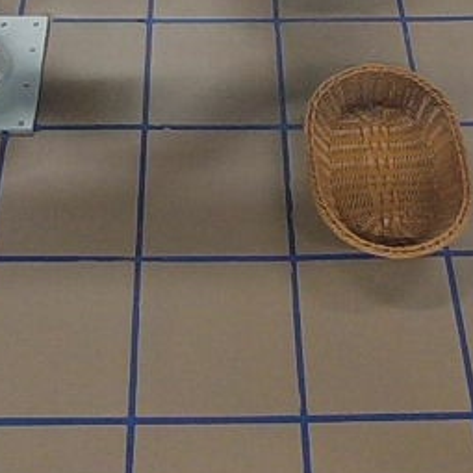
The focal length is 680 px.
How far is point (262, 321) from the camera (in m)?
1.010
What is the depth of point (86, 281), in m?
1.046
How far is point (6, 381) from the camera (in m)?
0.974
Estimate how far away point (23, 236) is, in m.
1.081
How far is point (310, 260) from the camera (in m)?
1.056
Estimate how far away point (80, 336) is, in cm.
100.3
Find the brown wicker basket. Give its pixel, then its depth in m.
(390, 160), 1.119 m
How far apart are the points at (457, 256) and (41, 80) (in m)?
0.761
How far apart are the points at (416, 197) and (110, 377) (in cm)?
54.5
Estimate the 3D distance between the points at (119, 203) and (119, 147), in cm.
10.3
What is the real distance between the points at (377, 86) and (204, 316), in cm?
49.0
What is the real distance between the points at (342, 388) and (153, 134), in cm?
50.8
